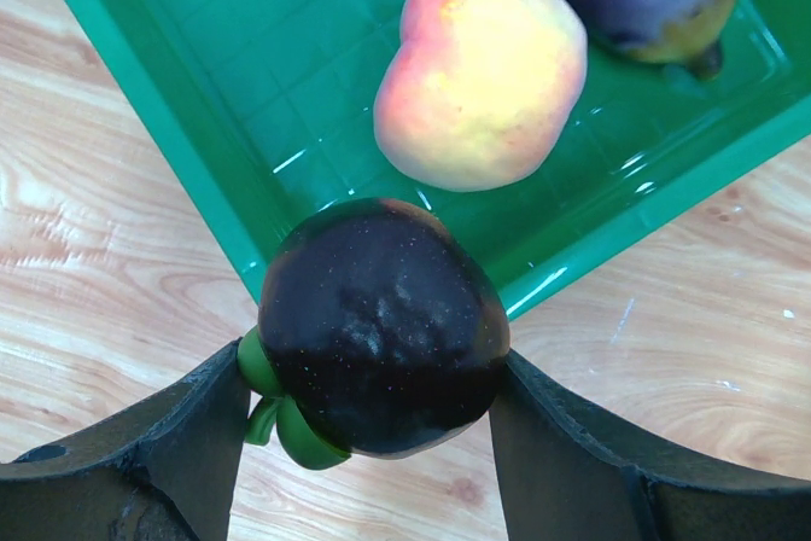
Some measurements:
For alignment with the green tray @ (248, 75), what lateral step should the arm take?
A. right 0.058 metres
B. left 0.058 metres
B.
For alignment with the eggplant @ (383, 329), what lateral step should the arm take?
right 0.003 metres
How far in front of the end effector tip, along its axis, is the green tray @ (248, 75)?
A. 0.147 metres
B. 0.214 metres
A.
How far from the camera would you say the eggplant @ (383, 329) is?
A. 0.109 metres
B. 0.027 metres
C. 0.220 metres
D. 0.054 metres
A.
